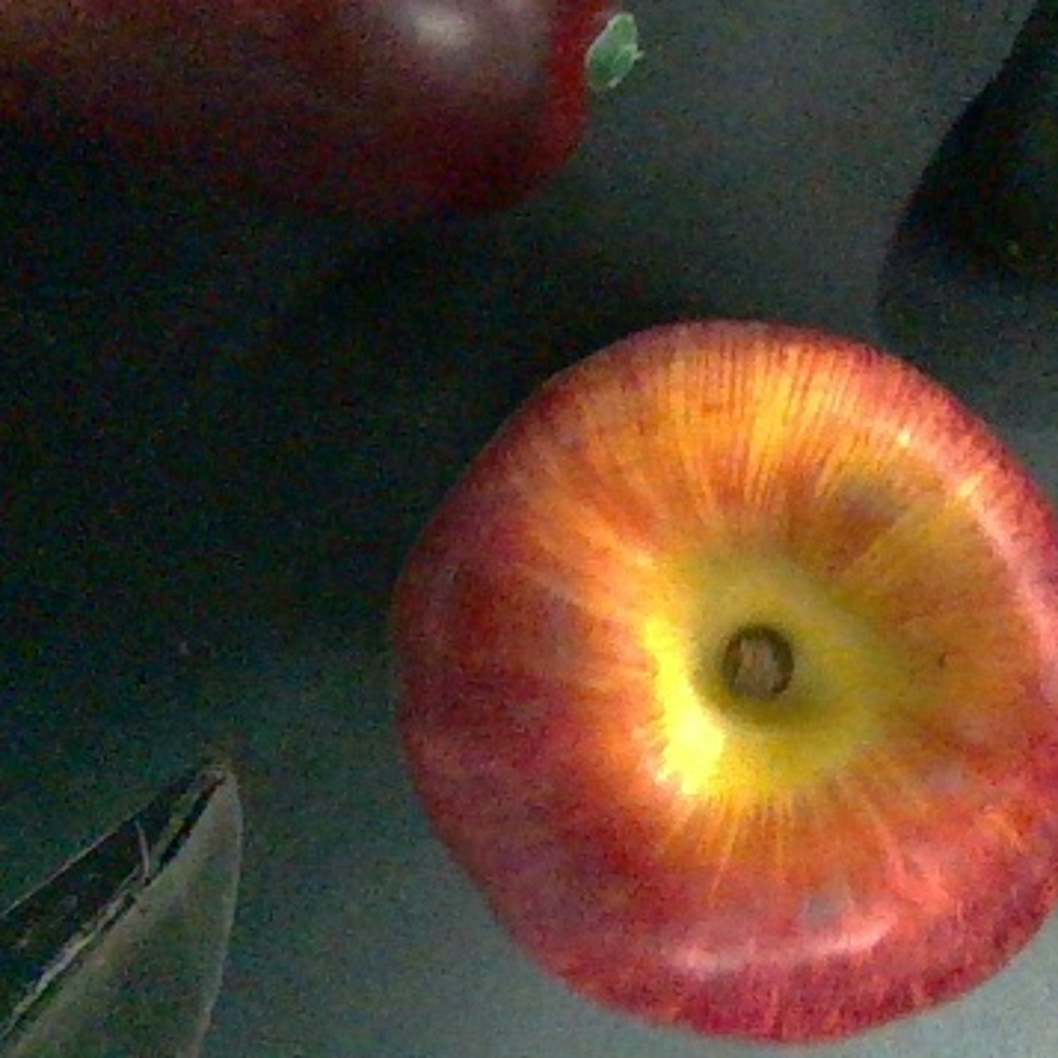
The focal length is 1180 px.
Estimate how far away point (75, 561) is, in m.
0.176
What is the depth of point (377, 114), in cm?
13.2
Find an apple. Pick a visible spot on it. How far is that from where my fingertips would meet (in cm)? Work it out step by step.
Where the fingertips would meet: pixel (718, 810), depth ≈ 10.0 cm
Apple: pixel (754, 656), depth ≈ 11.1 cm
Ahead = object depth − fingertip depth = 11.1 − 10.0 = 1.1 cm
Right of the fingertips ≈ 0.4 cm
Down from the fingertips ≈ -1.2 cm
Straight-line distance = √(ahead² + right² + down²) = √(1.1² + 0.4² + (-1.2)²) = 1.7 cm
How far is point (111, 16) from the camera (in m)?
0.125
